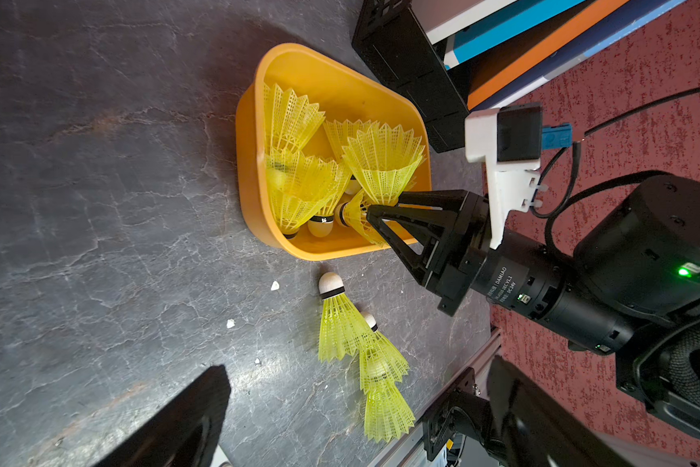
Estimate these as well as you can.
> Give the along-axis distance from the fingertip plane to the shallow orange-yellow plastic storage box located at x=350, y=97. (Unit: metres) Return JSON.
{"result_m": 0.261}
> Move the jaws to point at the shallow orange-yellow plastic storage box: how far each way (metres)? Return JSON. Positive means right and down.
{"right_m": -0.009, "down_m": -0.068}
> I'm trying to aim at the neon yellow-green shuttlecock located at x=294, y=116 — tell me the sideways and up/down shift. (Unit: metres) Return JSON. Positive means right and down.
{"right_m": -0.054, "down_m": -0.060}
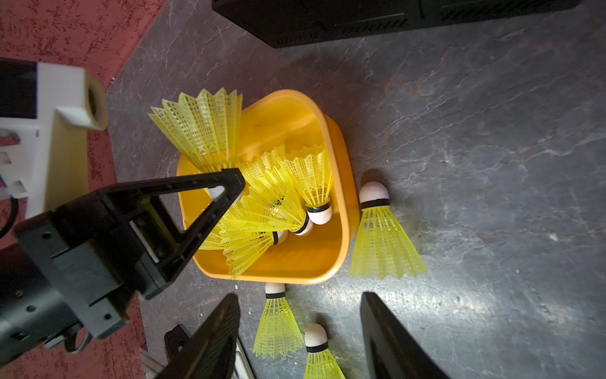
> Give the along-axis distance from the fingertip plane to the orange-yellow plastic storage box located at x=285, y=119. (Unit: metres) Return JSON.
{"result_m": 0.179}
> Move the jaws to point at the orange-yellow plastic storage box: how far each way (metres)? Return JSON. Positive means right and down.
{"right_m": -0.017, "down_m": -0.044}
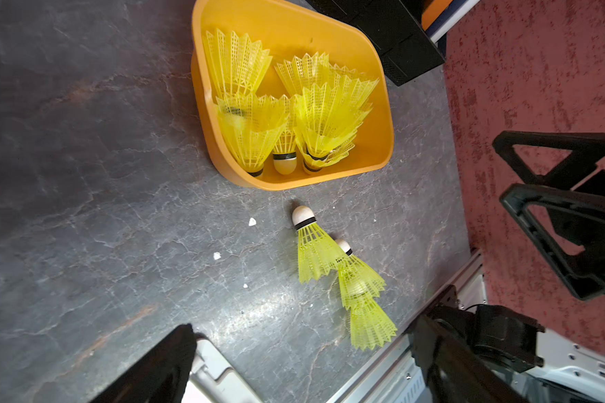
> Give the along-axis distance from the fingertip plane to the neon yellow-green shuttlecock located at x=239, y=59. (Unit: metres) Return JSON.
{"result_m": 0.174}
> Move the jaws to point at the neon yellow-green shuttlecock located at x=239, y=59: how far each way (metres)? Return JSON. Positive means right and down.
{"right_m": -0.059, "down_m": -0.102}
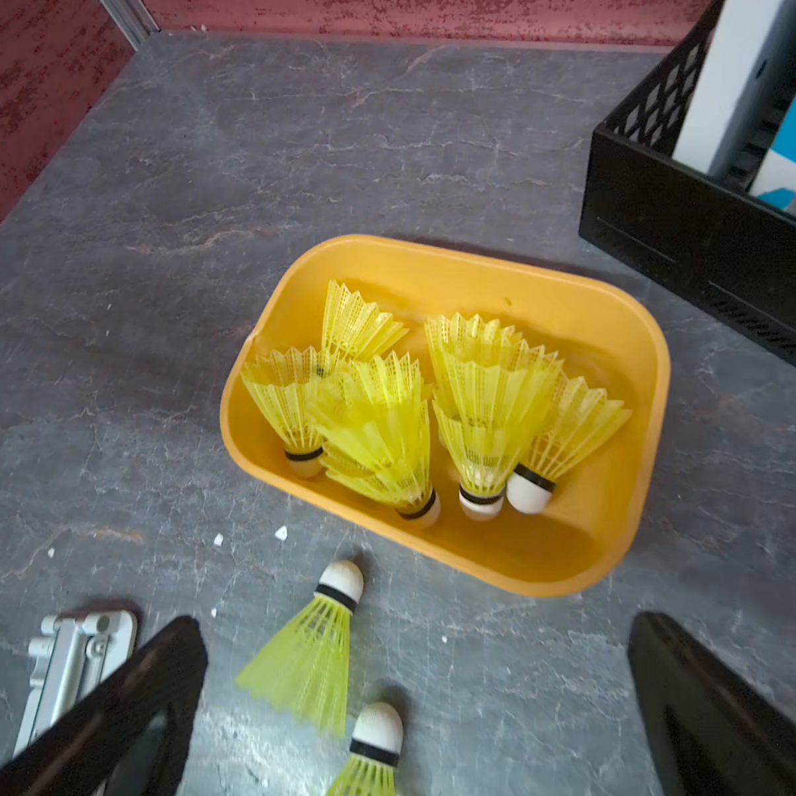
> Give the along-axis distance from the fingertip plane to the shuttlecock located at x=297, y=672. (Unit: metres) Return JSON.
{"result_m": 0.084}
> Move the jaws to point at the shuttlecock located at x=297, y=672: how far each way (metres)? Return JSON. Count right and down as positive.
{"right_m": -0.063, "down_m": 0.140}
